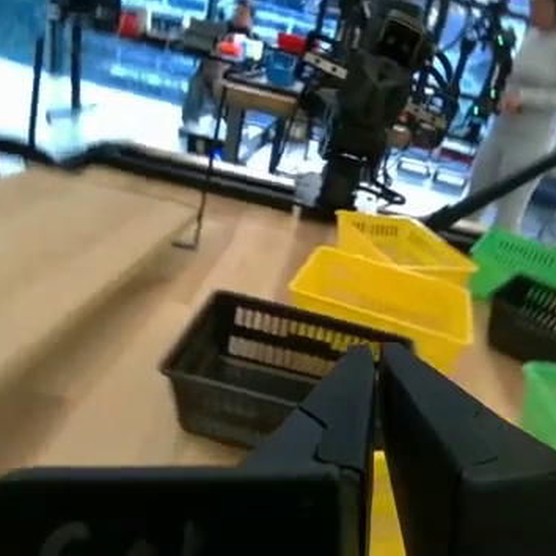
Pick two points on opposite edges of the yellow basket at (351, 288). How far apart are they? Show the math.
Physical span: about 16.0 cm
Edges: (305, 262), (472, 339)
Span in pixels = sqrt((472 - 305)^2 + (339 - 262)^2) = 184 px
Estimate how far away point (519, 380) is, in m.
0.471
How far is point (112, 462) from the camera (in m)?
0.289
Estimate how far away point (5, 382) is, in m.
0.275
